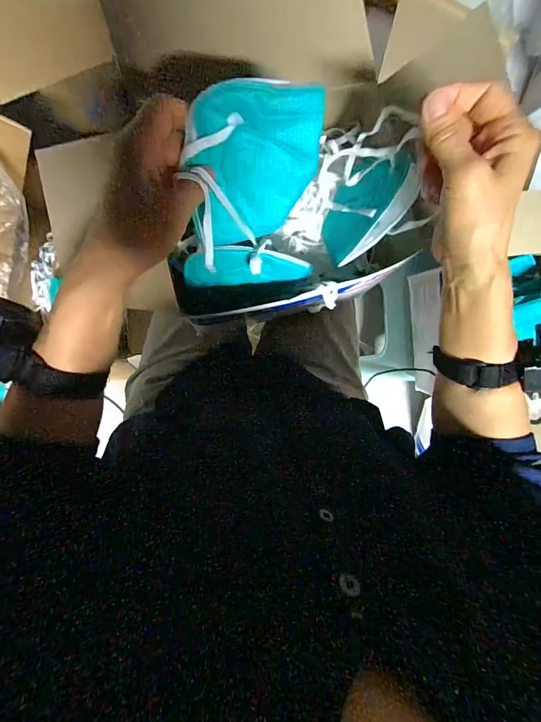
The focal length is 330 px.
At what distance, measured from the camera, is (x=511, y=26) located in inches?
31.56

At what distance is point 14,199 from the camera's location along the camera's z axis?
19.06 inches

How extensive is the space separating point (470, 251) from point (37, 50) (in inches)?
24.05

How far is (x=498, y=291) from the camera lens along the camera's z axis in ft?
0.847

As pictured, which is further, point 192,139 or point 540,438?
point 540,438

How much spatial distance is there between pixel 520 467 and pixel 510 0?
1.129 m

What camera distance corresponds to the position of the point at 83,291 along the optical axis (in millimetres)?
230

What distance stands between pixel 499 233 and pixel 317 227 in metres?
0.204

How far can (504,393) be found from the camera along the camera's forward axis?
0.290 m

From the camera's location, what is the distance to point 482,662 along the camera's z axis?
10.86 inches

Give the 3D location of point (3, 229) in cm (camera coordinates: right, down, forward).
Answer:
(-40.4, -19.9, 49.5)

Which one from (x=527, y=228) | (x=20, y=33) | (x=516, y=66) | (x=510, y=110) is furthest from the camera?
(x=516, y=66)

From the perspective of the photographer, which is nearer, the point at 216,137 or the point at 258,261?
the point at 216,137

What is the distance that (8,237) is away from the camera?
0.501 meters

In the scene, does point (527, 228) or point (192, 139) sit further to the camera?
point (527, 228)

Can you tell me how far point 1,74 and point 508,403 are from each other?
73.4 cm

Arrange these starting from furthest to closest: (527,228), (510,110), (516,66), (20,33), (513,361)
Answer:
(516,66)
(527,228)
(20,33)
(513,361)
(510,110)

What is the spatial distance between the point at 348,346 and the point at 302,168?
301 millimetres

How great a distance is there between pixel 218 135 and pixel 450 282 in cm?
21.9

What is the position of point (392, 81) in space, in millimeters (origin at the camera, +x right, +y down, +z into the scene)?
(128, -294, 344)

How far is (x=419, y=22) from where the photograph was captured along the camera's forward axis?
1.829 feet

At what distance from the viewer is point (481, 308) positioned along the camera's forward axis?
0.267 metres

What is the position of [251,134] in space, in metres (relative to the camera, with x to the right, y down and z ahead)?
(-0.015, -0.172, 0.248)
